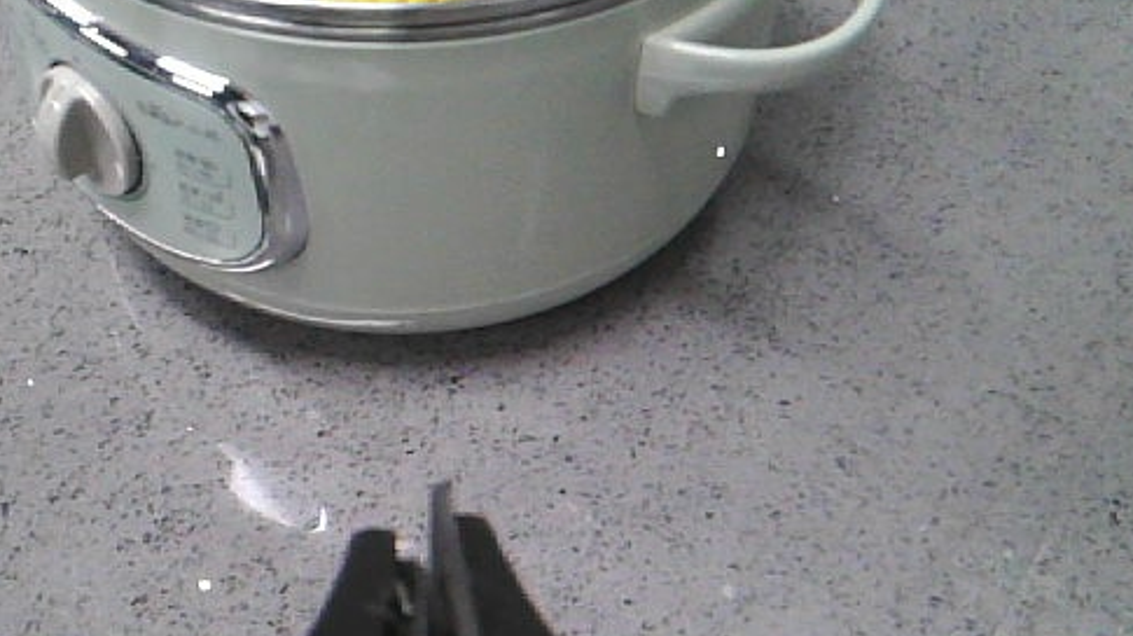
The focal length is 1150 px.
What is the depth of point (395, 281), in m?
0.33
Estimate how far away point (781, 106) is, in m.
0.45
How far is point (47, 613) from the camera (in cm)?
32.4
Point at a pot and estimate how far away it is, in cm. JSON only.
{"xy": [400, 162], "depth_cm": 29.8}
